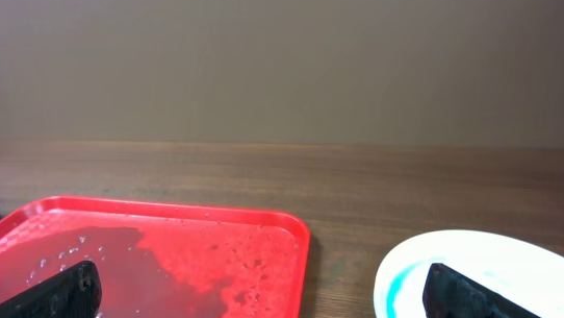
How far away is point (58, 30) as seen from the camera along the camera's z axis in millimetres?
615

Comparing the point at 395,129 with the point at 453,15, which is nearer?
the point at 453,15

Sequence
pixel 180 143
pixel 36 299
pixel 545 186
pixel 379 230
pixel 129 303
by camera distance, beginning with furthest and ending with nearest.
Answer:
pixel 180 143
pixel 545 186
pixel 379 230
pixel 129 303
pixel 36 299

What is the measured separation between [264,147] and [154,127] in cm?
23.8

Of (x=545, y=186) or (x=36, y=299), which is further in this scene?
(x=545, y=186)

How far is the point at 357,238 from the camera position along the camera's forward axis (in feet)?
1.292

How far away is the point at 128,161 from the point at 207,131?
15.8cm

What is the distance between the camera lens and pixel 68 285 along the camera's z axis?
77mm

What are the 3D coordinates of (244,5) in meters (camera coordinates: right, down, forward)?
(-0.063, -0.253, 0.550)

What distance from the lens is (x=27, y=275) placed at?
35.2 cm

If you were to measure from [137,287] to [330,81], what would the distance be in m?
0.429

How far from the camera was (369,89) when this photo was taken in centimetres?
58.0

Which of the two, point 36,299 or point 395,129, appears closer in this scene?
point 36,299

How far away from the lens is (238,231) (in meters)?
0.405

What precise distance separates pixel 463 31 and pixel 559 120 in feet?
0.703

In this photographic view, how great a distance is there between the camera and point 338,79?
58.1 cm

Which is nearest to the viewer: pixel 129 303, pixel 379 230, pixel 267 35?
pixel 129 303

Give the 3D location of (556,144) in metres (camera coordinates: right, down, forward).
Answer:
(0.448, -0.024, 0.575)

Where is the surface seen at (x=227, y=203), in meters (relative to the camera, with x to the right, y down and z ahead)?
(-0.076, 0.062, 0.467)

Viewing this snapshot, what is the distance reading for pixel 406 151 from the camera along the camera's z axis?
58.8 cm

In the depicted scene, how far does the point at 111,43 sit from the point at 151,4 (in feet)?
0.372

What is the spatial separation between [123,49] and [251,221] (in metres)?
0.431

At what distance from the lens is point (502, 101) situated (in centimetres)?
55.9
